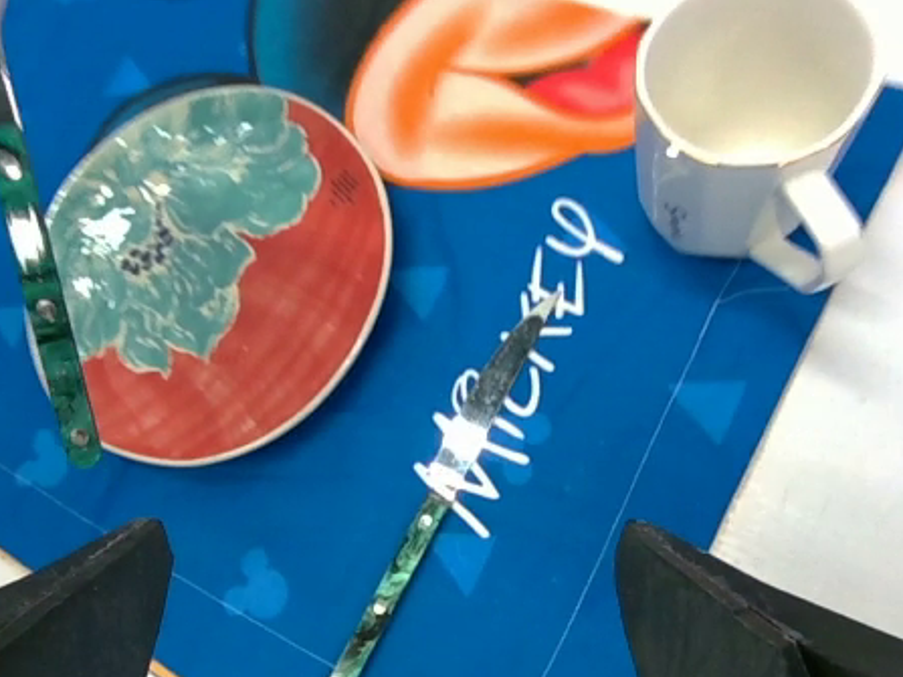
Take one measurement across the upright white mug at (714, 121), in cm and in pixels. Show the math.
True size ≈ 7.3 cm
Endpoints: (636, 112), (851, 138)
Size in the image = √((851 - 636)² + (138 - 112)²) = 217 px
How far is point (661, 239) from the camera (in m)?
0.39
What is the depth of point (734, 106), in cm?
33.6
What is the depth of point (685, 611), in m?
0.11
